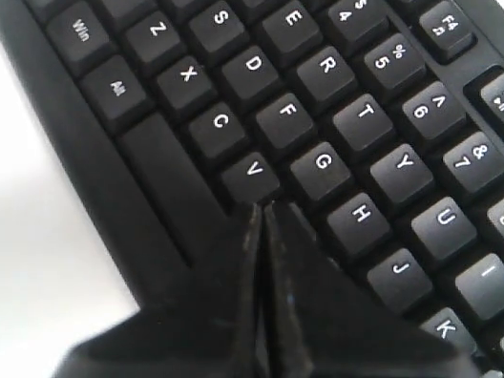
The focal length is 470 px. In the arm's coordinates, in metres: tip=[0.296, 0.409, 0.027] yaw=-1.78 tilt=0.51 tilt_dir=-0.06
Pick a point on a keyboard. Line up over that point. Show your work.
Keyboard: at (211, 65)
Where the gripper would land: (265, 253)
Error right in the picture ~ -0.019 m
Error up in the picture ~ 0.058 m
Picture right, in the arm's axes = (cos(yaw), sin(yaw)) = (cos(-1.78), sin(-1.78)) = (-0.208, -0.978)
Picture up, in the arm's axes = (-sin(yaw), cos(yaw)) = (0.978, -0.208)
Move = error right * picture right + error up * picture up = -0.019 * (-0.208, -0.978) + 0.058 * (0.978, -0.208) = (0.061, 0.007) m
New position = tip + move = (0.296, 0.409) + (0.061, 0.007) = (0.357, 0.416) m
Distance to move = sqrt(0.061**2 + 0.007**2) = 0.061 m
Lined up already (within 0.02 m)? 0.061 >= 0.02, so no
